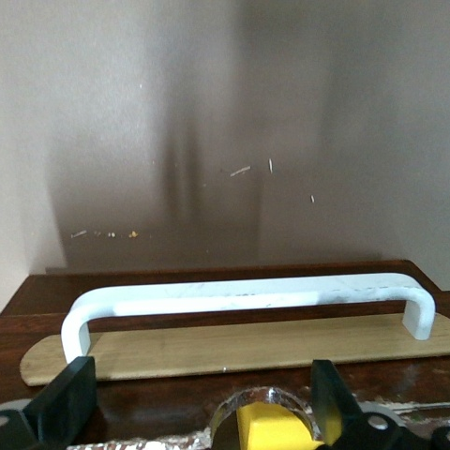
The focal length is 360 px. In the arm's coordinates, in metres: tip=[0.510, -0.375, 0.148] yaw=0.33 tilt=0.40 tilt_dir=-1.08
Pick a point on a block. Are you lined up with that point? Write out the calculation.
Block: pixel (276, 431)
Spot straight below the gripper: (204, 366)
Offset right in the image ≈ 0.030 m
Offset up in the image ≈ -0.019 m
Image right, in the arm's axes = (cos(yaw), sin(yaw)) = (cos(0.33), sin(0.33)) = (0.946, 0.324)
Image up, in the arm's axes = (-sin(yaw), cos(yaw)) = (-0.324, 0.946)
Move = offset right · image right + offset up · image up = 0.030 · (0.946, 0.324) + (-0.019) · (-0.324, 0.946) = (0.035, -0.008) m
Goal = tip + move = (0.510, -0.375) + (0.035, -0.008) = (0.545, -0.383) m
Length of the move = √(0.035² + (-0.008)²) = 0.036 m
Lined up (within 0.02 m)? 0.036 ≥ 0.02, so no
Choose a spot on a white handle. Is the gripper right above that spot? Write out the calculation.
White handle: pixel (252, 295)
Spot straight below the gripper: (204, 366)
Offset right in the image ≈ 0.022 m
Offset up in the image ≈ 0.036 m
Image right, in the arm's axes = (cos(yaw), sin(yaw)) = (cos(0.33), sin(0.33)) = (0.946, 0.324)
Image up, in the arm's axes = (-sin(yaw), cos(yaw)) = (-0.324, 0.946)
Move = offset right · image right + offset up · image up = 0.022 · (0.946, 0.324) + 0.036 · (-0.324, 0.946) = (0.009, 0.041) m
Goal = tip + move = (0.510, -0.375) + (0.009, 0.041) = (0.519, -0.334) m
Length of the move = √(0.009² + 0.041²) = 0.042 m
Lined up (within 0.02 m)? 0.042 ≥ 0.02, so no
